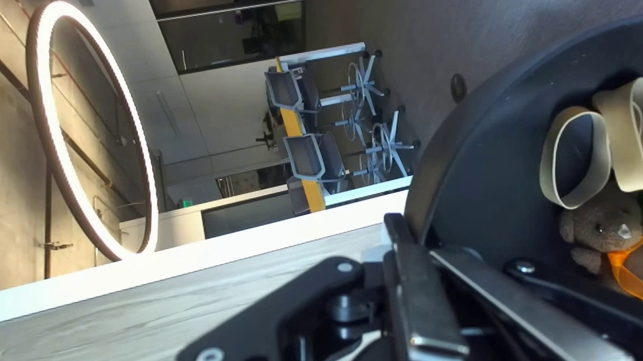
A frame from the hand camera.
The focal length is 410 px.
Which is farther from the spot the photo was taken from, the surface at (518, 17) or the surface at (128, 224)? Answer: surface at (128, 224)
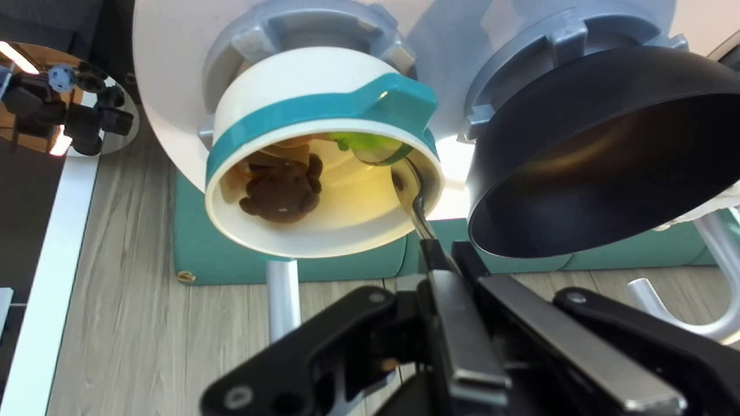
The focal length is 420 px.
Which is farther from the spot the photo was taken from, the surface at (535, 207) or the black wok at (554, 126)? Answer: surface at (535, 207)
